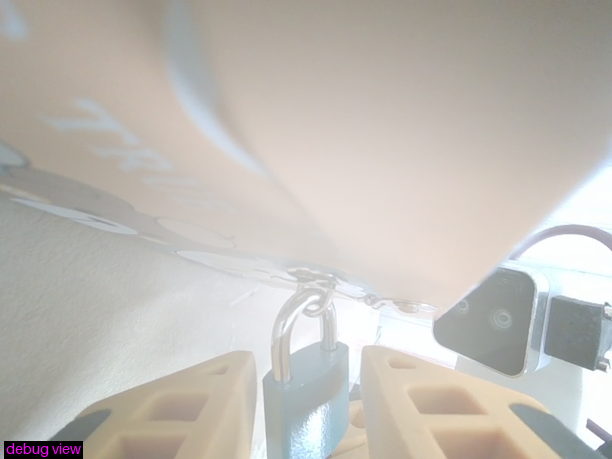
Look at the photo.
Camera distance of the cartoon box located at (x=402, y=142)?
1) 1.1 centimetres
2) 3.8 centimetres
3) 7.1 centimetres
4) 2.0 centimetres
2
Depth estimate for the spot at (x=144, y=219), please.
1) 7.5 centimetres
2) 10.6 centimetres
1
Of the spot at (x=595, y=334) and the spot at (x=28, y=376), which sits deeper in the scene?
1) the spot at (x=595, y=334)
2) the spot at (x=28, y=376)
1
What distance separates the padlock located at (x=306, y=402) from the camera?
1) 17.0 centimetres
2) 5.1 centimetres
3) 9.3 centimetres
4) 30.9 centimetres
3
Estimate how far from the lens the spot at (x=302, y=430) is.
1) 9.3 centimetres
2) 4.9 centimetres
1
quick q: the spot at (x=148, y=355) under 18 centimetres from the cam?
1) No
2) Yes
2
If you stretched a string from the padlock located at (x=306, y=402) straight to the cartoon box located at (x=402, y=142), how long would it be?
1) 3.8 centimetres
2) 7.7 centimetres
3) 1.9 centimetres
2
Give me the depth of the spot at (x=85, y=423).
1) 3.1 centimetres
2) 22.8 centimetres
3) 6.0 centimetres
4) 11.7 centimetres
3
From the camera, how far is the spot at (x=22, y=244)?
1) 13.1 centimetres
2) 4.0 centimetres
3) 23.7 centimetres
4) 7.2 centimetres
4
